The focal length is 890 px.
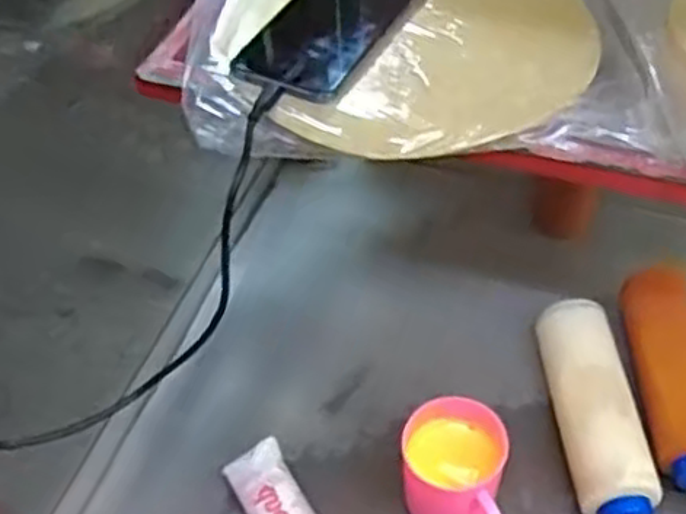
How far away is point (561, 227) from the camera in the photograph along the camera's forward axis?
0.847m

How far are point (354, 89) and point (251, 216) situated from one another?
1.085 feet

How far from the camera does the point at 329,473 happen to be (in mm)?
698

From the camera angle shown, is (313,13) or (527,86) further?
(313,13)

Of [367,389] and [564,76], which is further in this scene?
[367,389]

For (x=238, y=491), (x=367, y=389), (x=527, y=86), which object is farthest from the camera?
(x=367, y=389)

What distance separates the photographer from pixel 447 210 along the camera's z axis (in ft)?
2.768

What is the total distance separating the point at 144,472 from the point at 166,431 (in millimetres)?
36

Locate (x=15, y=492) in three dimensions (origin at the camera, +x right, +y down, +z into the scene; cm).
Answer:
(-24.1, 17.5, 69.8)

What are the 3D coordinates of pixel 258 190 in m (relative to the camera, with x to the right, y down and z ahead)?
(-0.083, -0.068, 0.904)

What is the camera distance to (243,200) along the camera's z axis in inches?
35.01

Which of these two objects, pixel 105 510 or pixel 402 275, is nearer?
pixel 105 510

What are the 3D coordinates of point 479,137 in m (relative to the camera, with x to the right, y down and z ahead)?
(0.085, -0.074, 0.543)

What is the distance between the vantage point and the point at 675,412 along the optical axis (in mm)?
672

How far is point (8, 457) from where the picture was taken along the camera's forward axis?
70.7 centimetres

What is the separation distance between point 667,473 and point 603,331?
119mm

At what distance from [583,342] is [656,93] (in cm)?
22.6

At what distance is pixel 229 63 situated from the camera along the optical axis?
596 mm

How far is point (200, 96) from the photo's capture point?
1.904 feet

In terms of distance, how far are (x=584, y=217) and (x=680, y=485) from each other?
0.295 meters

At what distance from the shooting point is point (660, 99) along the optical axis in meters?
0.535

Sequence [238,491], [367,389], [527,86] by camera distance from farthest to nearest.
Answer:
[367,389]
[238,491]
[527,86]

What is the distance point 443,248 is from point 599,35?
0.289 m
